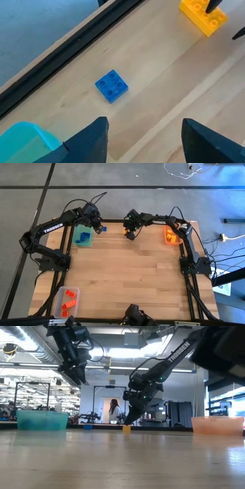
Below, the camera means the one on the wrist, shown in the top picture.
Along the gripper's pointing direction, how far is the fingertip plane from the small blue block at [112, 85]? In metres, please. The small blue block at [112, 85]: 0.179 m.
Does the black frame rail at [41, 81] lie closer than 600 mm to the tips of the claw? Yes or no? Yes.
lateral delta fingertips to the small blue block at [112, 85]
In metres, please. About 0.028 m to the left, I think.
